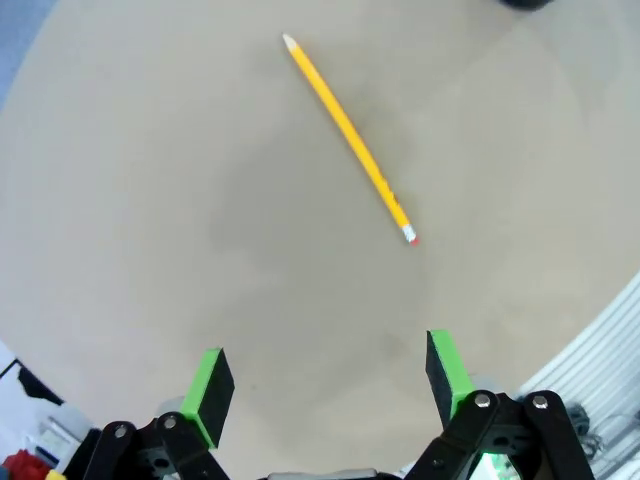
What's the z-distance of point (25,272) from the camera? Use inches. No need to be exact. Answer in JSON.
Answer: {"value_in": 12}
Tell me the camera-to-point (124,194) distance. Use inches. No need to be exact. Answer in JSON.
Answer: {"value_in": 11}
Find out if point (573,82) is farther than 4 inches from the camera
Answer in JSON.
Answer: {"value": true}
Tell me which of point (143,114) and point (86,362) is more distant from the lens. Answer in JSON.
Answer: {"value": "point (86,362)"}
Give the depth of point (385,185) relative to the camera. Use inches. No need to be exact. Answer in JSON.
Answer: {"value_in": 10}
